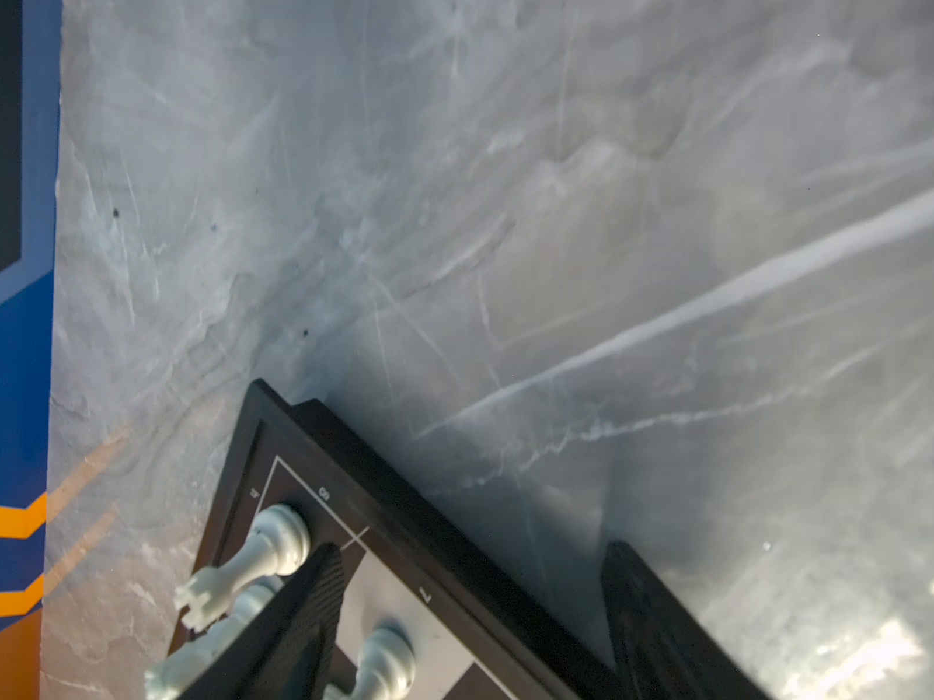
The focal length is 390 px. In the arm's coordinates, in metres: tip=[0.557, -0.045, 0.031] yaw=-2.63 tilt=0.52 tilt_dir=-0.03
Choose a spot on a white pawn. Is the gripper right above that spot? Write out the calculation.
White pawn: pixel (386, 660)
Where the gripper would land: (493, 520)
Offset right in the picture ~ -0.021 m
Offset up in the picture ~ -0.031 m
Picture right, in the arm's axes = (cos(yaw), sin(yaw)) = (cos(-2.63), sin(-2.63)) = (-0.872, -0.490)
Picture up, in the arm's axes = (-sin(yaw), cos(yaw)) = (0.490, -0.872)
Move = offset right * picture right + offset up * picture up = -0.021 * (-0.872, -0.490) + (-0.031) * (0.490, -0.872) = (0.003, 0.037) m
Target = tip + move = (0.557, -0.045) + (0.003, 0.037) = (0.560, -0.008) m
Distance to move = sqrt(0.003**2 + 0.037**2) = 0.037 m
Lined up (within 0.02 m)? 0.037 >= 0.02, so no
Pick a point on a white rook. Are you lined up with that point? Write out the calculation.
White rook: pixel (266, 555)
Where the gripper would land: (493, 520)
Offset right in the picture ~ -0.058 m
Offset up in the picture ~ -0.011 m
Picture right, in the arm's axes = (cos(yaw), sin(yaw)) = (cos(-2.63), sin(-2.63)) = (-0.872, -0.490)
Picture up, in the arm's axes = (-sin(yaw), cos(yaw)) = (0.490, -0.872)
Move = offset right * picture right + offset up * picture up = -0.058 * (-0.872, -0.490) + (-0.011) * (0.490, -0.872) = (0.045, 0.038) m
Target = tip + move = (0.557, -0.045) + (0.045, 0.038) = (0.602, -0.007) m
Distance to move = sqrt(0.045**2 + 0.038**2) = 0.059 m
Lined up (within 0.02 m)? 0.059 >= 0.02, so no
